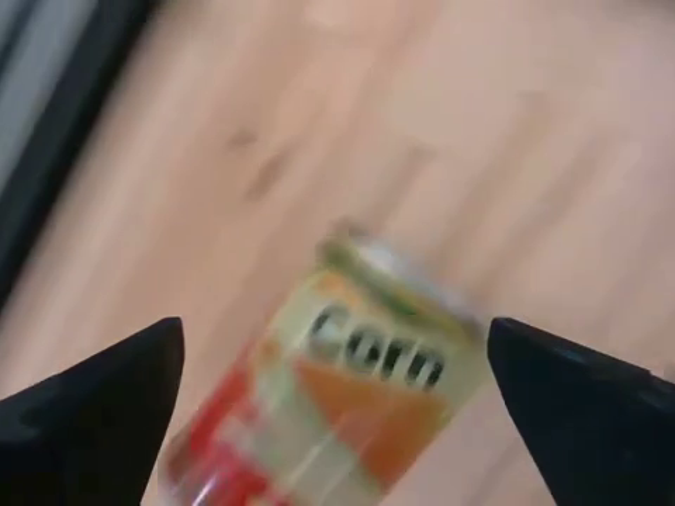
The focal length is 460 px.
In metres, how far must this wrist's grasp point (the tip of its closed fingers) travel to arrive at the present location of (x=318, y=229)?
0.092

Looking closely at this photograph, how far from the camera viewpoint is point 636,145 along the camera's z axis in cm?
17.6

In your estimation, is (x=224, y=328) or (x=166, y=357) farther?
(x=224, y=328)

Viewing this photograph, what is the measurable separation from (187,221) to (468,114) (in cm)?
13.0

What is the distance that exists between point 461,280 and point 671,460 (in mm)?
123

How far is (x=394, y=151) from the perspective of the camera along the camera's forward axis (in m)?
0.191

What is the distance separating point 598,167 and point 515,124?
0.034 metres

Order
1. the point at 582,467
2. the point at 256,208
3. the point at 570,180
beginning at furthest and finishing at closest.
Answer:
the point at 256,208
the point at 570,180
the point at 582,467

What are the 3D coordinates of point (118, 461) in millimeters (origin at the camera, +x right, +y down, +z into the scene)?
(-37, 35, 73)

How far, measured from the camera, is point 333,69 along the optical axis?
0.194 m

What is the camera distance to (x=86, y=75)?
0.203 meters

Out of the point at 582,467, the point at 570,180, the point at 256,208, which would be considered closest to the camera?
the point at 582,467

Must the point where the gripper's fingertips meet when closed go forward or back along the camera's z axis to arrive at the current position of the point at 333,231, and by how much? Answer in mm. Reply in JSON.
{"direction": "forward", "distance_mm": 86}

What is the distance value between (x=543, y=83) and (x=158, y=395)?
175 mm

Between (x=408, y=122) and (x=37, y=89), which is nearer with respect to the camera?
(x=408, y=122)

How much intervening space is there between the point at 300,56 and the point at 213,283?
10.7 centimetres

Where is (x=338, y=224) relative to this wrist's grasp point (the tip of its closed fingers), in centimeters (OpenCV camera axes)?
(-0.2, -3.2, 8.5)

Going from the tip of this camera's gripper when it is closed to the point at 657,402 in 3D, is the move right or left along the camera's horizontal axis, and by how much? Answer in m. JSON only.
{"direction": "right", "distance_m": 0.044}

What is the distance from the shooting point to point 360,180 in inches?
7.61

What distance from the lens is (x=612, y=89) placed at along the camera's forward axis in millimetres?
177

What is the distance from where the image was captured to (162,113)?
8.22 inches

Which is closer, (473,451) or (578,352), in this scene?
(578,352)

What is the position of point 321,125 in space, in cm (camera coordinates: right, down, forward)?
(-0.7, -5.4, 19.6)

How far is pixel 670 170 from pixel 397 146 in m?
0.098

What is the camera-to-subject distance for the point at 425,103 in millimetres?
189

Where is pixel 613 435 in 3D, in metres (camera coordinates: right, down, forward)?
(0.043, 0.028, 0.074)

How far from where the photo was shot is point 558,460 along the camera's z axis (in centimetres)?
8.7
